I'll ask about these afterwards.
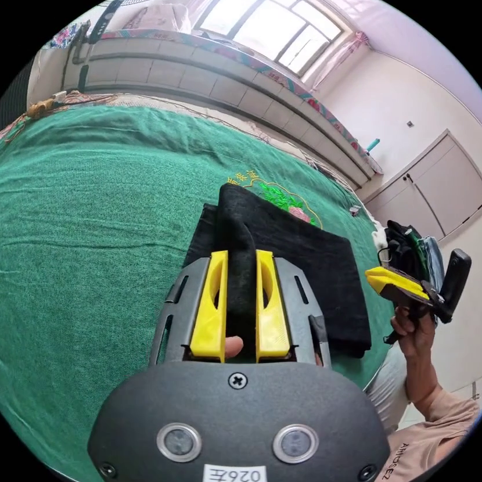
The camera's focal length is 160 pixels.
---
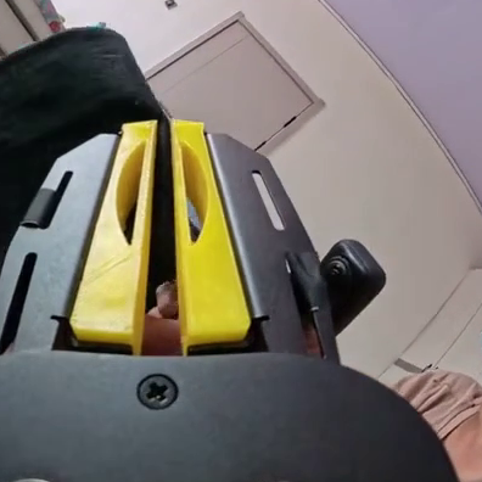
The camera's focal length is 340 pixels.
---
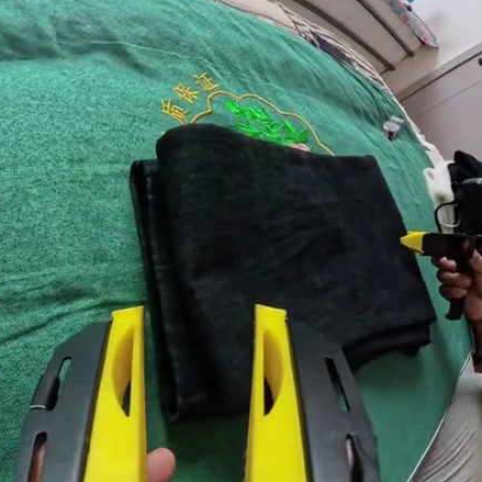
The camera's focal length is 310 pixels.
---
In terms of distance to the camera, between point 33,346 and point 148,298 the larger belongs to point 148,298.
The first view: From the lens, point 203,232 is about 21.0 centimetres away.
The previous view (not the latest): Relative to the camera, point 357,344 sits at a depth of 298.8 centimetres.
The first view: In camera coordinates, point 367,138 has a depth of 187.4 centimetres.
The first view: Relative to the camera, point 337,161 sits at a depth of 161.7 centimetres.
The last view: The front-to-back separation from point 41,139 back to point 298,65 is 31.0 centimetres.
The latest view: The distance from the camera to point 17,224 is 14.8 centimetres.
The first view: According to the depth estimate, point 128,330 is 11.5 centimetres from the camera.
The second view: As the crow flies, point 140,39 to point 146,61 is 24.6 centimetres.
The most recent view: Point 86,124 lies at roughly 21.1 centimetres from the camera.
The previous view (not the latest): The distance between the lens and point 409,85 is 298.7 centimetres.
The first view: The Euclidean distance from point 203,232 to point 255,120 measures 133.1 centimetres.
